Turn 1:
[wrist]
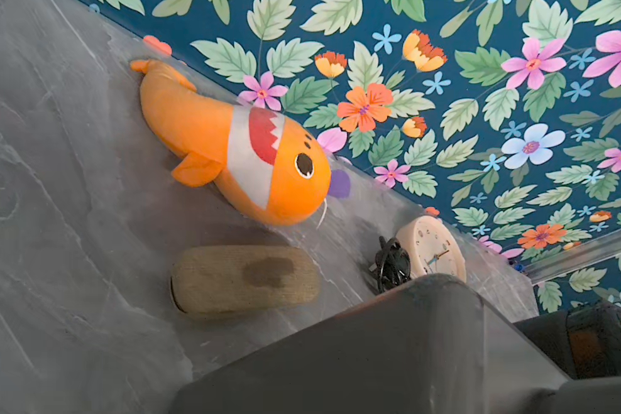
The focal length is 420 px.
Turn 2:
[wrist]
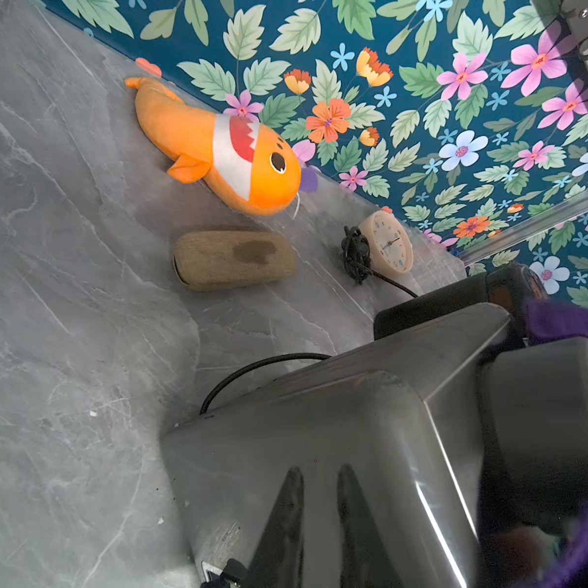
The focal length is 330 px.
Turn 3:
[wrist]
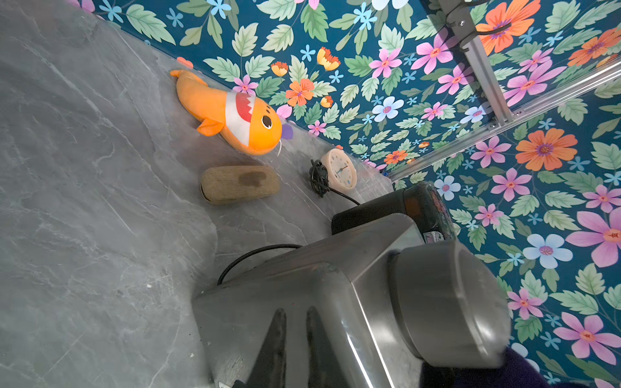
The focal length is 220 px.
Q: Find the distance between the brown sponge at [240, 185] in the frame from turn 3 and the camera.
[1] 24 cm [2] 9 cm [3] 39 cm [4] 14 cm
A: 3
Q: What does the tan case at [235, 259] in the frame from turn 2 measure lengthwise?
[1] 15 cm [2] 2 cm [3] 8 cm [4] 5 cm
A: 1
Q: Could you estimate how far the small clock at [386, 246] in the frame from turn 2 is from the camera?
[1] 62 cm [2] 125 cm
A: 1
